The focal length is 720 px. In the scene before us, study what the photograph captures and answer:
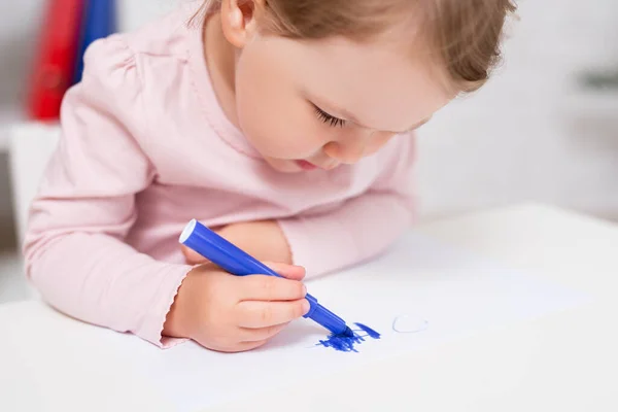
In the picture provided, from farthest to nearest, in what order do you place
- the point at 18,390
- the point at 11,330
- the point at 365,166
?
1. the point at 365,166
2. the point at 11,330
3. the point at 18,390

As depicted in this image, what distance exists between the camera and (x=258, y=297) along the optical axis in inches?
18.2

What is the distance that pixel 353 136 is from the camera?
1.63 ft

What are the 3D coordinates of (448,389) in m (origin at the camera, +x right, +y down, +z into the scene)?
(0.08, 0.11, 0.41)

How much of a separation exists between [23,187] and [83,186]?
9.9 inches

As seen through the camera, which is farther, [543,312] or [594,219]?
[594,219]

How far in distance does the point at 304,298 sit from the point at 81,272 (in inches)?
6.7

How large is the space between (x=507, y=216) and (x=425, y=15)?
0.41m

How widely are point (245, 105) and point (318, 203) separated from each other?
0.16 meters

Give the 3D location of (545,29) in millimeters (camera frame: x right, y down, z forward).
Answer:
(484, -362, 1478)

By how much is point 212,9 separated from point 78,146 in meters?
0.15

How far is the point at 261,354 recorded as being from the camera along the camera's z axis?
46 cm

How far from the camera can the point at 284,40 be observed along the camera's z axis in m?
0.46

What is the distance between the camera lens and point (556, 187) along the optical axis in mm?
1562

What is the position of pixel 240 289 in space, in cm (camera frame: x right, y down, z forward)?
(-4, 5, 46)

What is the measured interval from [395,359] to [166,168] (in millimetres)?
249

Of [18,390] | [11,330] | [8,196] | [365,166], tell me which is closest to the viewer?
[18,390]

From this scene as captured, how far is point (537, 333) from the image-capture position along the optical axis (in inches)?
19.3

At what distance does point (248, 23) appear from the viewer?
1.61 feet

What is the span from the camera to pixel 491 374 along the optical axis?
17.1 inches

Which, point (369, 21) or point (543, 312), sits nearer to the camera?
point (369, 21)

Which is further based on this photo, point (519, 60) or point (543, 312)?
point (519, 60)

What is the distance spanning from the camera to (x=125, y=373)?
0.44 meters
